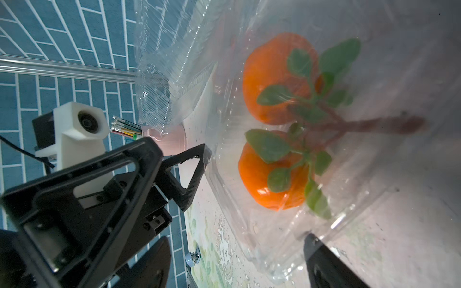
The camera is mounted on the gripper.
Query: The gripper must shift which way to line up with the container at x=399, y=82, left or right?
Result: right
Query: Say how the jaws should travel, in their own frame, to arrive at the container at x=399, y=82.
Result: 10.1 cm right, 7.8 cm up, 4.4 cm forward
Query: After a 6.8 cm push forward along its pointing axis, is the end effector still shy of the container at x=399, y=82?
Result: nope
